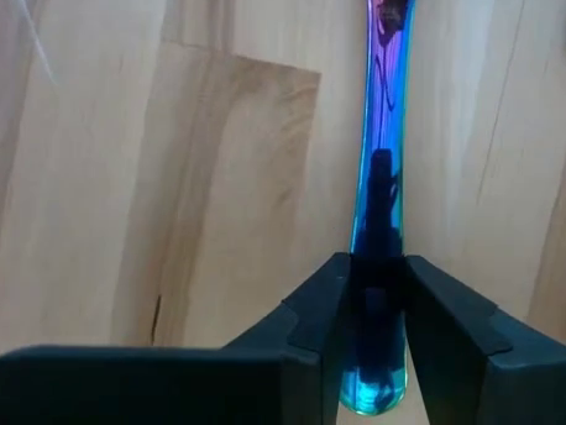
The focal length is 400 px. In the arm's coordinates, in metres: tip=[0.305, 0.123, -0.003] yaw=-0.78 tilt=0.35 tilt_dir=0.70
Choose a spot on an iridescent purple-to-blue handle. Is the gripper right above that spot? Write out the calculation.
Iridescent purple-to-blue handle: pixel (381, 166)
Where the gripper would land: (376, 276)
Error right in the picture ≈ 0.001 m
Error up in the picture ≈ 0.029 m
Picture right, in the arm's axes = (cos(yaw), sin(yaw)) = (cos(-0.78), sin(-0.78)) = (0.711, -0.703)
Picture up, in the arm's axes = (-sin(yaw), cos(yaw)) = (0.703, 0.711)
Move = error right × picture right + error up × picture up = 0.001 × (0.711, -0.703) + 0.029 × (0.703, 0.711) = (0.021, 0.020) m
Target = tip + move = (0.305, 0.123) + (0.021, 0.020) = (0.326, 0.143) m
Distance to move = √(0.021² + 0.020²) = 0.029 m
Lined up (within 0.02 m)? 0.029 ≥ 0.02, so no
